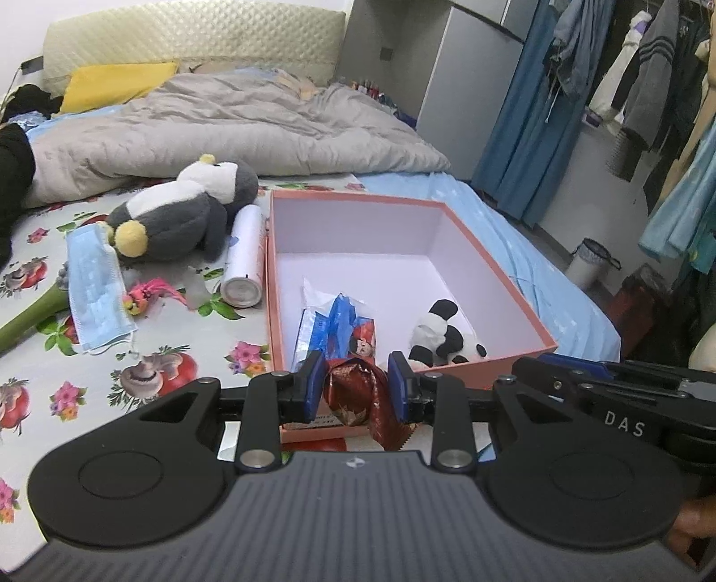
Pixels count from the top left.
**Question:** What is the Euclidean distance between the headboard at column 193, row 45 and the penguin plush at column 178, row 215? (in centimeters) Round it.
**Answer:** 169 centimeters

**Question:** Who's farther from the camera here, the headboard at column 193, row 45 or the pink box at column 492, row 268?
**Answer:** the headboard

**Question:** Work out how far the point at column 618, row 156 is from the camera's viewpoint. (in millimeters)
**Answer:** 1152 millimeters

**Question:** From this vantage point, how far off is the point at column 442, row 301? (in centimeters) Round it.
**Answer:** 46 centimeters

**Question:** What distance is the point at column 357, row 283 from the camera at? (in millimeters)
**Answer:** 561 millimeters

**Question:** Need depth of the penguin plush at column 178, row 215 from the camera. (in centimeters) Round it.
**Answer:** 43 centimeters

